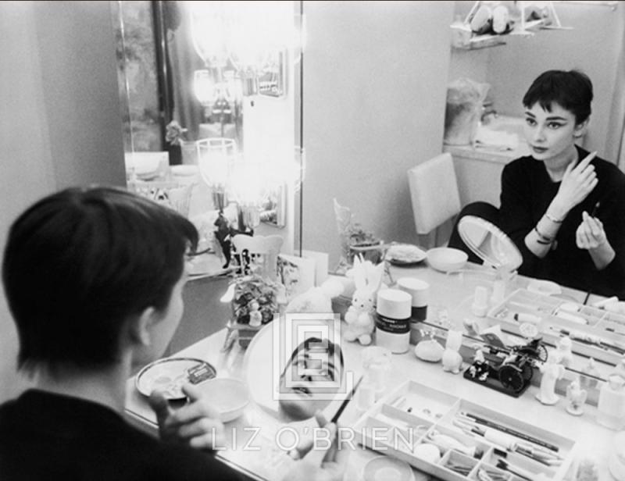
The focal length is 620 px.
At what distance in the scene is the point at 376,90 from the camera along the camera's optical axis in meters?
1.48

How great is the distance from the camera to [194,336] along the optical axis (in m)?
1.79

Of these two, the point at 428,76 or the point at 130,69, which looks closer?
the point at 428,76

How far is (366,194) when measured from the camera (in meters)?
1.51

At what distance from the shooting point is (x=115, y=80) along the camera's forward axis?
176 cm

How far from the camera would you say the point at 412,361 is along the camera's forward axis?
134 cm

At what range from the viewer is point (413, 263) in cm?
147

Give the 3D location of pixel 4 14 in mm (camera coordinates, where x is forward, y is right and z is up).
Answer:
(1512, -758, 556)

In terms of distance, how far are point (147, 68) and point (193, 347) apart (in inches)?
31.6

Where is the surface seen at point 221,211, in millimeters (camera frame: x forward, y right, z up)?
(1755, -260, 84)

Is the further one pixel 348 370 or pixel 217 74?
pixel 217 74

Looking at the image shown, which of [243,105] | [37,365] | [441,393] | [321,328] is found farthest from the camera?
[243,105]

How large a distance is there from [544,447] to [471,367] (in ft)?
0.81

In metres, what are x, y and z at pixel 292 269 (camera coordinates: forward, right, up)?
(1.55, -0.05, -0.07)

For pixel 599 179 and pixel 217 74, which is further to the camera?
pixel 217 74

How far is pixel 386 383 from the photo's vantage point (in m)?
1.24

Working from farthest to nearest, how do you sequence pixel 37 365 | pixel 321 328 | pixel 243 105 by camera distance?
1. pixel 243 105
2. pixel 321 328
3. pixel 37 365

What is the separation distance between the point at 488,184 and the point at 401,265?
0.29 metres

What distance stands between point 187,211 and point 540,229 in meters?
0.98

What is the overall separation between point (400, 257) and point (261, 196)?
0.41 meters

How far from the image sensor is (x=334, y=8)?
1.54 metres

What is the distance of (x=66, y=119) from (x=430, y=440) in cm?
127

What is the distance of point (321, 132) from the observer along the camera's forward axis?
1.58 meters
